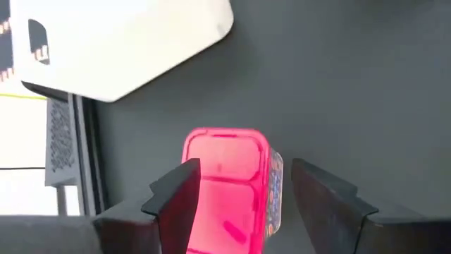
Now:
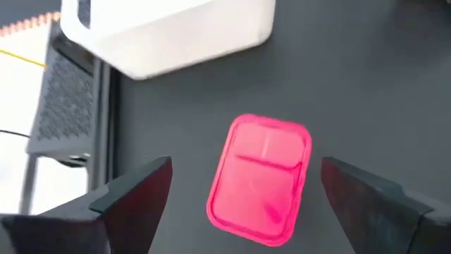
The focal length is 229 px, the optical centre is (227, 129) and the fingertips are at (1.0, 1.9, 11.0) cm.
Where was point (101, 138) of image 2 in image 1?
[84, 168]
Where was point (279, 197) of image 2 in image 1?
[240, 215]
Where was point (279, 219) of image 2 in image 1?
[244, 239]
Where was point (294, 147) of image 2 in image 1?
[250, 155]
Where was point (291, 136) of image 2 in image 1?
[246, 144]
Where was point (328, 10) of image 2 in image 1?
out of view
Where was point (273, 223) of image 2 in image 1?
[238, 244]
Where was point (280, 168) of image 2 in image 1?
[238, 181]
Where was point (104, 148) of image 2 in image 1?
[89, 178]
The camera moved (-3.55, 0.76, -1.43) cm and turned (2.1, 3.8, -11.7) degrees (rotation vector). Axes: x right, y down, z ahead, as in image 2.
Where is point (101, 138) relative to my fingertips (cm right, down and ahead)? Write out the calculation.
In image 1: (84, 168)
Lens distortion: small
Without the rotation = (84, 168) rotated by (-2.1, -3.8, 11.7) degrees = (55, 146)
Shift in x = 55 - 101 = -46 px
Pixels from centre = 55 - 227 = -172 px
Depth = (focal length × move right - pixels from centre × move ahead) / shift = (229 × (-3.55) - (-172) × (-1.43)) / (-46) = (-812.95 - 245.96) / (-46) = -1058.91 / (-46) = 23.0 cm
Right of the camera = (x - centre x) × depth / focal length = (101 - 227) × 23.0 / 229 = -12.7 cm
Down from the camera = (y - centre y) × depth / focal length = (138 - 129) × 23.0 / 229 = 0.9 cm
From the fingertips = (right, down, depth) - fingertips = (-12.7, 0.9, 23.0) - (1.0, 1.9, 11.0) = (-13.7, -1.0, 12.0) cm
Between the fingers? no
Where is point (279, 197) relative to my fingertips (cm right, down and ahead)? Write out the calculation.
In image 1: (240, 215)
Lens distortion: small
Without the rotation = (240, 215) rotated by (-2.1, -3.8, 11.7) degrees = (206, 224)
Shift in x = 206 - 279 = -73 px
Pixels from centre = 206 - 227 = -21 px
Depth = (focal length × move right - pixels from centre × move ahead) / shift = (229 × (-3.55) - (-21) × (-1.43)) / (-73) = (-812.95 - 30.03) / (-73) = -842.98 / (-73) = 11.5 cm
Right of the camera = (x - centre x) × depth / focal length = (279 - 227) × 11.5 / 229 = 2.6 cm
Down from the camera = (y - centre y) × depth / focal length = (197 - 129) × 11.5 / 229 = 3.4 cm
From the fingertips = (right, down, depth) - fingertips = (2.6, 3.4, 11.5) - (1.0, 1.9, 11.0) = (1.6, 1.5, 0.5) cm
Between the fingers? maybe
